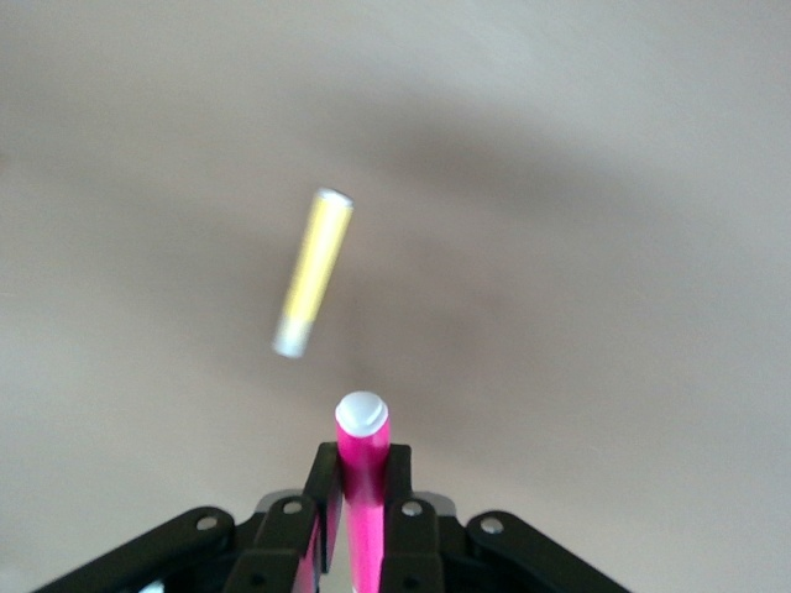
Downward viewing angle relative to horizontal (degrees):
64°
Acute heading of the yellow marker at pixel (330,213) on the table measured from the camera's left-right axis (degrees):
69°
